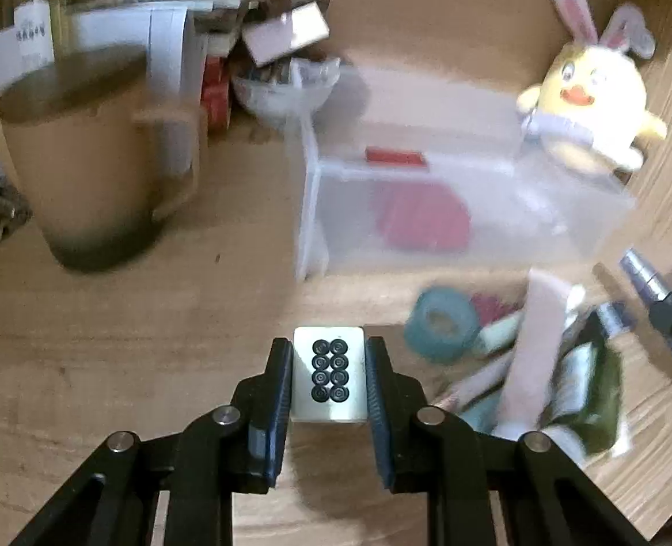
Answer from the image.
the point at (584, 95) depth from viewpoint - 301 mm
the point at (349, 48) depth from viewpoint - 340 mm
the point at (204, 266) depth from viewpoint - 200 mm
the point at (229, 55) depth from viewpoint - 248 mm
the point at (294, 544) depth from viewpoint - 112 mm
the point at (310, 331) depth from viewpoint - 120 mm
